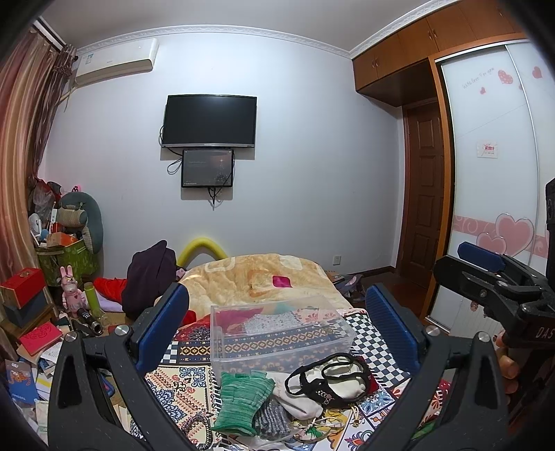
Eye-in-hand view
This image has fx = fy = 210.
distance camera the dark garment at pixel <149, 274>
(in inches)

Depth: 32.5 inches.

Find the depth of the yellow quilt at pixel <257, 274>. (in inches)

Looks like 37.4 inches.

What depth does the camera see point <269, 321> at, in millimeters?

450 millimeters, roughly.

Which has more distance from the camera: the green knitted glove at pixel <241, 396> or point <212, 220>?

Point <212, 220> is more distant.

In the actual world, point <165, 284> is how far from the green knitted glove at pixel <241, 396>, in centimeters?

They're about 75.8 centimeters apart.

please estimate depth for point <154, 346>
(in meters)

About 0.066 meters from the camera.

